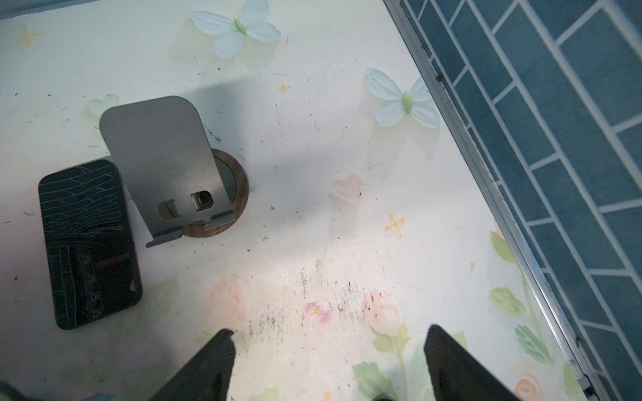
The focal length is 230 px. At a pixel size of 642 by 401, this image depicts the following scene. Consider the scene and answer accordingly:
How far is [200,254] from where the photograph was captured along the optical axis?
235mm

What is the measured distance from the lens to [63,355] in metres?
0.206

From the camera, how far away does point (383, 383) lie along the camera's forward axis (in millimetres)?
223

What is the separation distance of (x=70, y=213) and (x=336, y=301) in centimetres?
28.2

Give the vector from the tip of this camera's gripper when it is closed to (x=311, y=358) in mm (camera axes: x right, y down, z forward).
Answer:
(-14, 86, 128)

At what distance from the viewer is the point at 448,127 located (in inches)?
11.75

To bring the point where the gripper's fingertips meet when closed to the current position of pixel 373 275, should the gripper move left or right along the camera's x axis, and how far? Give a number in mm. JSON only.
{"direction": "right", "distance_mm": 52}

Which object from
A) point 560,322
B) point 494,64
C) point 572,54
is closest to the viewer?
point 572,54

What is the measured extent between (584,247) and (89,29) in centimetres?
64.1

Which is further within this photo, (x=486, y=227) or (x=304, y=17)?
(x=304, y=17)

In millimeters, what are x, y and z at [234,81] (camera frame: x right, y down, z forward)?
(-116, -152, 286)

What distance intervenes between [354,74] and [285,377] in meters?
0.341

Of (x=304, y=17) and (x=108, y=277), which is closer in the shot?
(x=108, y=277)

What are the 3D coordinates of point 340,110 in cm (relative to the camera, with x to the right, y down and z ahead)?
(1.8, -11.9, 28.9)

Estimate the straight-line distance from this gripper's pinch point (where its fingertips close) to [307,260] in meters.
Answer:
0.151

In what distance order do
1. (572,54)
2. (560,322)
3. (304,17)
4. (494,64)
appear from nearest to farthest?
(572,54), (560,322), (494,64), (304,17)

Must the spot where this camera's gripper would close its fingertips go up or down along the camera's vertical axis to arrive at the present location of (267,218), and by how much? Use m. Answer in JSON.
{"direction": "up", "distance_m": 0.041}

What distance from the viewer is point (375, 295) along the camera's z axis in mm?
242

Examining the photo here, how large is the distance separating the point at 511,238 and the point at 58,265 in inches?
18.97

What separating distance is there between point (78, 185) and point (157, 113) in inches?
5.81

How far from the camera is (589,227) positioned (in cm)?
24.3

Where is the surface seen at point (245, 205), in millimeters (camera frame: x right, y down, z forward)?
(-90, -4, 251)

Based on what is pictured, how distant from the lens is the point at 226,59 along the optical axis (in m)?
0.292

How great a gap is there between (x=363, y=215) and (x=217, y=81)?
24.0cm

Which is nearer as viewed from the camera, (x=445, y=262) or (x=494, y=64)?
(x=445, y=262)

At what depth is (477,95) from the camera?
0.320 meters

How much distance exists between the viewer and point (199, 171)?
0.190 metres
